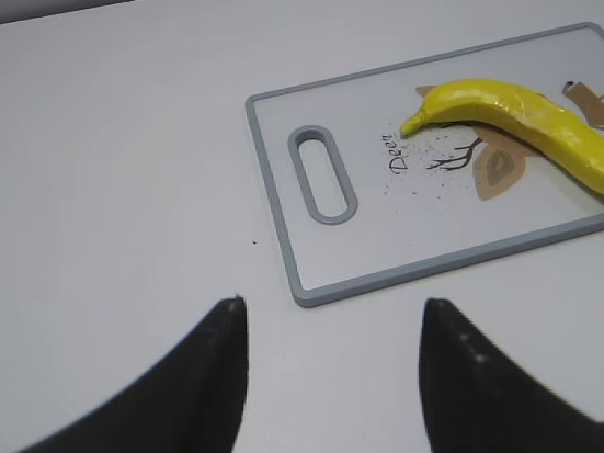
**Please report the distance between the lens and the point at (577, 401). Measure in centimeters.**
About 7.8 centimeters.

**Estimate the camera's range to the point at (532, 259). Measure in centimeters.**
The camera is 38.3 centimeters from the point at (532, 259).

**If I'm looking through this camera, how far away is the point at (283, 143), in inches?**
Estimated at 18.2 inches.

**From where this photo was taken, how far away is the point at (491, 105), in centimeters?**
I'd estimate 42.7 centimeters.

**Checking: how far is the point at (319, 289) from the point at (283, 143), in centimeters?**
Roughly 14.6 centimeters.

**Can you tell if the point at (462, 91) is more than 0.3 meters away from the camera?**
yes

